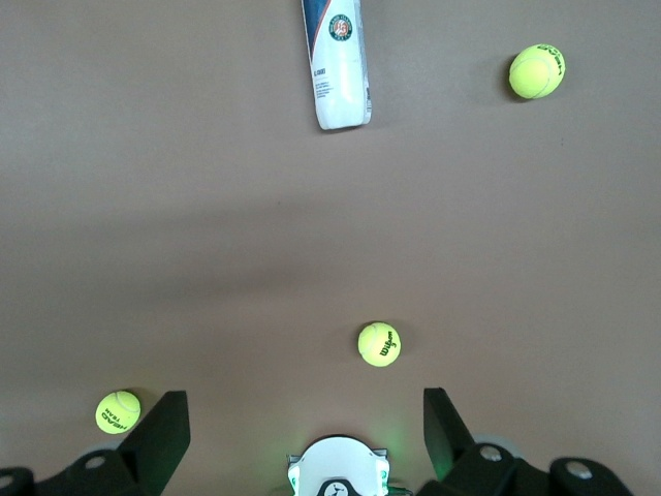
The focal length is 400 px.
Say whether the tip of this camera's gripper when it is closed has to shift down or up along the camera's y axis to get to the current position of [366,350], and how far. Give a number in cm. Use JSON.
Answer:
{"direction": "down", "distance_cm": 10.0}

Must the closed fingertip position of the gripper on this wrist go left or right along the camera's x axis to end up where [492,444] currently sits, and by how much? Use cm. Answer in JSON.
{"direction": "right", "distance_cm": 5.4}

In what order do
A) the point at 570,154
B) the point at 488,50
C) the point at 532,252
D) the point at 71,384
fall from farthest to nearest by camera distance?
1. the point at 71,384
2. the point at 532,252
3. the point at 570,154
4. the point at 488,50

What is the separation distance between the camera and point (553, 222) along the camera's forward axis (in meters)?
0.625

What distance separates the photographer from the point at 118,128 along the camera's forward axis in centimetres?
58.6

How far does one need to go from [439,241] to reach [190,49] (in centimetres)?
46.2

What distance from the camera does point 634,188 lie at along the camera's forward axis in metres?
0.610

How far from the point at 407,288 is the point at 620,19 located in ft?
1.578

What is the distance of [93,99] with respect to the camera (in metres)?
0.575

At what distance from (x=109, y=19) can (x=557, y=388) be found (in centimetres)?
92.1

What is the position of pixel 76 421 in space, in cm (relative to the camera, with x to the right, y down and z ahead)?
(-47.1, 31.5, 72.8)

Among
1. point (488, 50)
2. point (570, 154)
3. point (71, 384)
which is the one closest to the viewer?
point (488, 50)

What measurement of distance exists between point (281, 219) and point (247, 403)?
345 millimetres

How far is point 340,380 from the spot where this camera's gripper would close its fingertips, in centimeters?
56.8

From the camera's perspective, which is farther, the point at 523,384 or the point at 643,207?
the point at 523,384

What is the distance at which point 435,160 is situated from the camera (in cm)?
59.9

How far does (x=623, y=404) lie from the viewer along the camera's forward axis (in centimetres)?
71.9

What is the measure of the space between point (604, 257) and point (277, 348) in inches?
22.03

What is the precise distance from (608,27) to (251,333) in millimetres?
699

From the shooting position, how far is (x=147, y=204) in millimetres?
617

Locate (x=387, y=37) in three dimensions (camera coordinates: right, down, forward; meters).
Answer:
(0.077, -0.296, 0.554)

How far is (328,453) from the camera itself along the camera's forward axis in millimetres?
706

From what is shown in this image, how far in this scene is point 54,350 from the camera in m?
0.688

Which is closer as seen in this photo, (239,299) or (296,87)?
(296,87)

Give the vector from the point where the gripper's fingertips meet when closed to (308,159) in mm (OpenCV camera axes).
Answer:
(-26, -195, 436)

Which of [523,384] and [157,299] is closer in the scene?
[157,299]

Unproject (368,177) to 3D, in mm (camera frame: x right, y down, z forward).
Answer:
(54, -110, 606)
